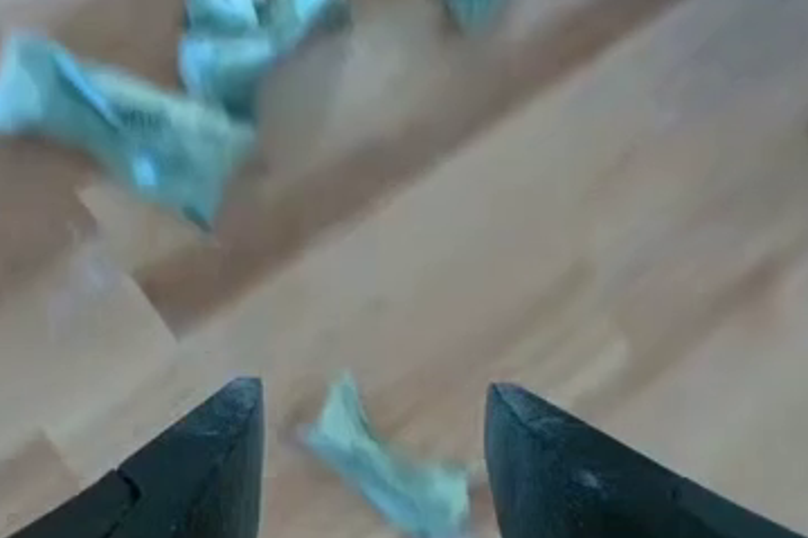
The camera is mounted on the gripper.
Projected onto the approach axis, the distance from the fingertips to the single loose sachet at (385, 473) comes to three inches.
